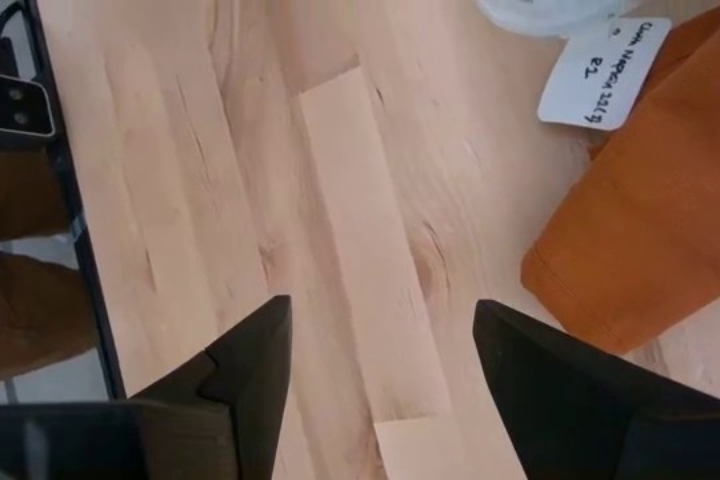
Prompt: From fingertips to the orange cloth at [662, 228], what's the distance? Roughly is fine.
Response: 5 in.

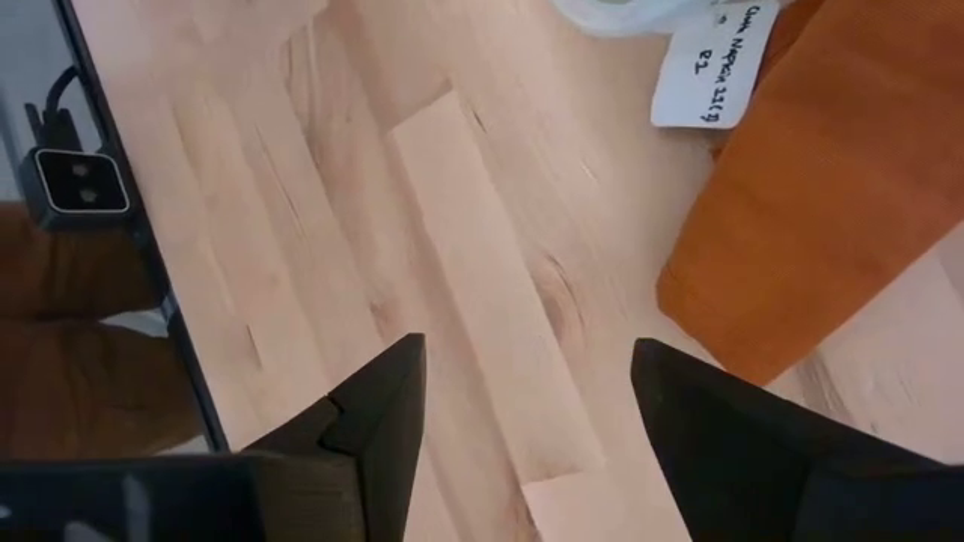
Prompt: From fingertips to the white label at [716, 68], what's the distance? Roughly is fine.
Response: 6 in.

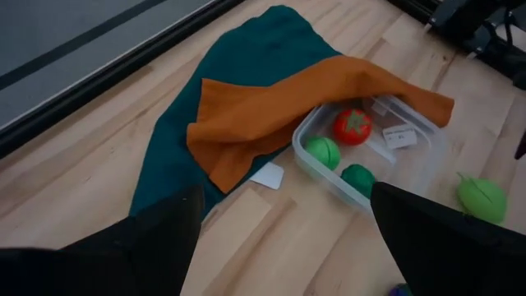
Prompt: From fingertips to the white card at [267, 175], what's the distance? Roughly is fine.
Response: 10 in.

